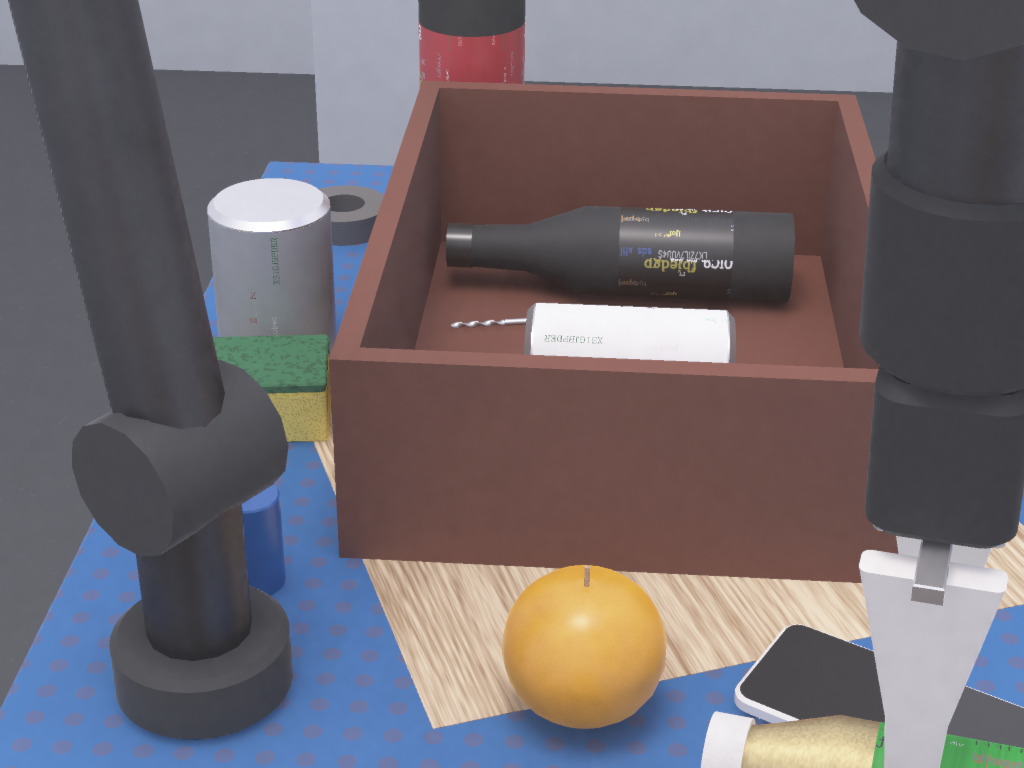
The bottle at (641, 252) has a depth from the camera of 1100 mm.
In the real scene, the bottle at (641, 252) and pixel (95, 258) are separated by 503 mm, point to point.
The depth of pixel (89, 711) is 775 mm.
